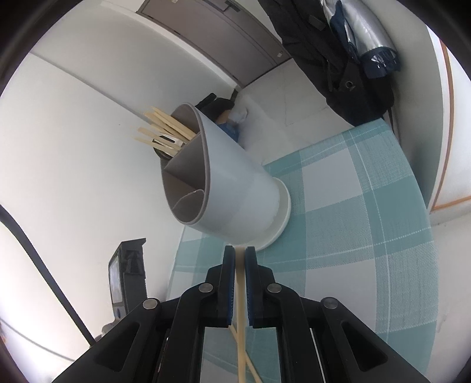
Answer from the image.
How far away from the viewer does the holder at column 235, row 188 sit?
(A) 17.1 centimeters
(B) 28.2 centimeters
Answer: A
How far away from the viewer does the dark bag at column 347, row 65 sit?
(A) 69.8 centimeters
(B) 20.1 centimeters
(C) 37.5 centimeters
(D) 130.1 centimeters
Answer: B
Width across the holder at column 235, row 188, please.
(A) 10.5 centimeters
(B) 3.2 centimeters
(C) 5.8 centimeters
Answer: A
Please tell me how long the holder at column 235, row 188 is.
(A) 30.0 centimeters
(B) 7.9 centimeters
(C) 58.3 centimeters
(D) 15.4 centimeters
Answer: D
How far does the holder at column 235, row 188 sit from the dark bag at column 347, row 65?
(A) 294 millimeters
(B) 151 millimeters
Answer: A
